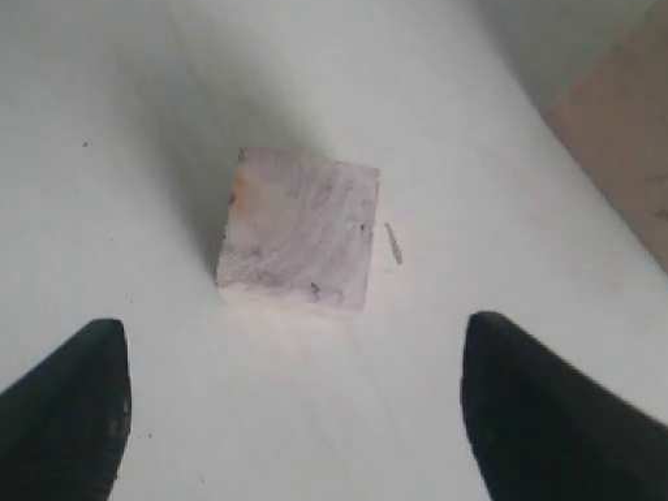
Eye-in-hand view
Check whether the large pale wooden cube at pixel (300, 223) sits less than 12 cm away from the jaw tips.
yep
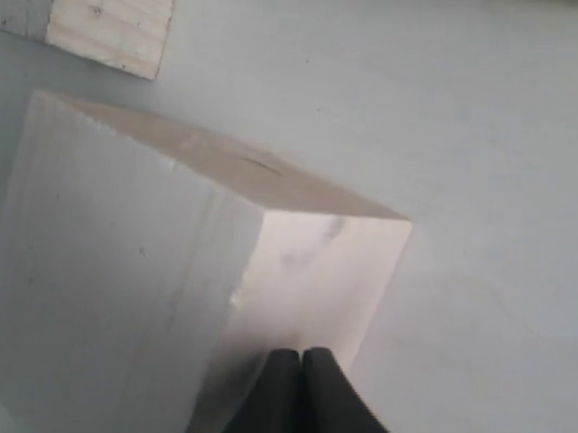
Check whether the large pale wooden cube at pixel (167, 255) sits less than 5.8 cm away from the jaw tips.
yep
